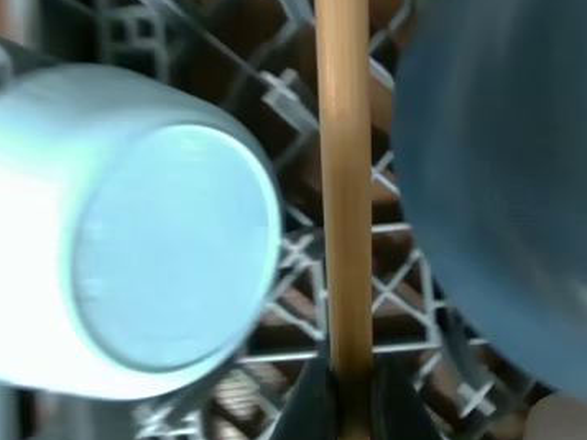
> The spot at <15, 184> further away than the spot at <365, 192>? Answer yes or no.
Yes.
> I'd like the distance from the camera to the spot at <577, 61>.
14.6 cm.
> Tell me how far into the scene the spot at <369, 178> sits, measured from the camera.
8.2 cm.
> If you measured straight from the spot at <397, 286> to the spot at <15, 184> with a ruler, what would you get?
15.9 cm.
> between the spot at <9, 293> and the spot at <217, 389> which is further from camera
The spot at <217, 389>.
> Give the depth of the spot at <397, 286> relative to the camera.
24.5 cm.
